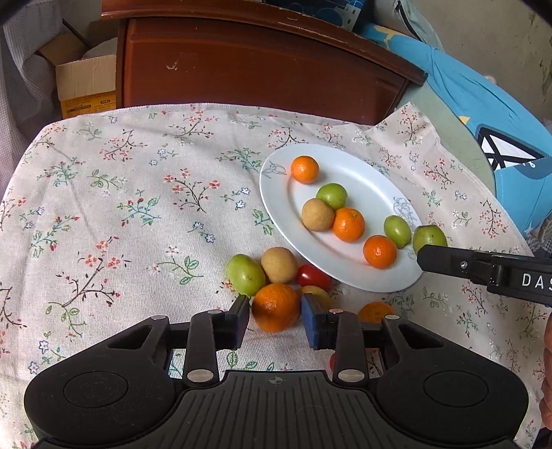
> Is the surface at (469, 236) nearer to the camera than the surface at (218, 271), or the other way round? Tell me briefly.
Should be the surface at (218, 271).
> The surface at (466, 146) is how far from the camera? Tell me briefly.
About 0.294 m from the camera.
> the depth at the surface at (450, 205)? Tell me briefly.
Depth: 0.338 m.
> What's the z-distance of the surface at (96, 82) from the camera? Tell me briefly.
0.291 m or so.
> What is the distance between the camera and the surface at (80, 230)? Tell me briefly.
0.166 m.
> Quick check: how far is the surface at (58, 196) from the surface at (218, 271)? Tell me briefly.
Roughly 0.172 m.
